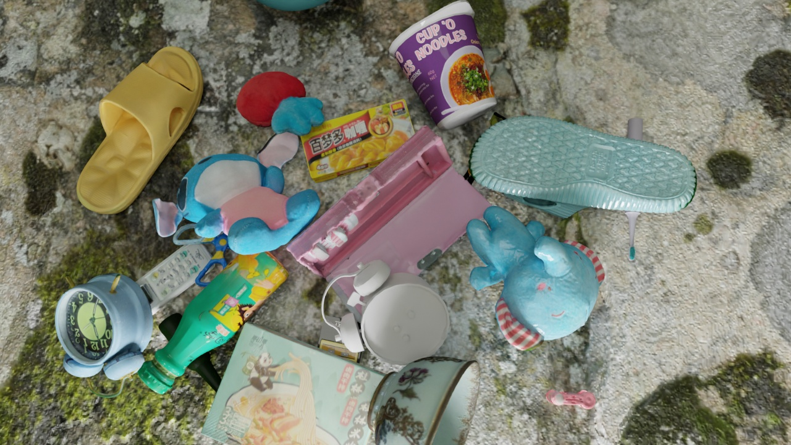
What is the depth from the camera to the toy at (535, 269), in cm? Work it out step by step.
Edge pixels: (517, 218), (517, 349)
Real size parallel to the image plane: about 15.7 cm
Size in the image = 349 - 218 = 131 px
Focal length: about 570 px
Distance from the camera = focal length * real size / size in the image = 570 * 15.7 / 131 = 68.3 cm
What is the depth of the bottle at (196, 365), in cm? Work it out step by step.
Edge pixels: (166, 317), (218, 387)
Real size parallel to the image plane: about 11.3 cm
Size in the image = sqrt((218 - 166)^2 + (387 - 317)^2) = 87 px
Distance from the camera = focal length * real size / size in the image = 570 * 11.3 / 87 = 74.0 cm
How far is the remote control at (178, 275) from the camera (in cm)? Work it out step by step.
Edge pixels: (146, 296), (207, 250)
Real size parallel to the image plane: about 10.4 cm
Size in the image = sqrt((207 - 146)^2 + (296 - 250)^2) = 76 px
Distance from the camera = focal length * real size / size in the image = 570 * 10.4 / 76 = 78.0 cm
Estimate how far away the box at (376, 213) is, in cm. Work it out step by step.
Edge pixels: (301, 264), (441, 138)
Real size parallel to the image plane: about 23.4 cm
Size in the image = sqrt((441 - 301)^2 + (264 - 138)^2) = 188 px
Distance from the camera = focal length * real size / size in the image = 570 * 23.4 / 188 = 70.9 cm
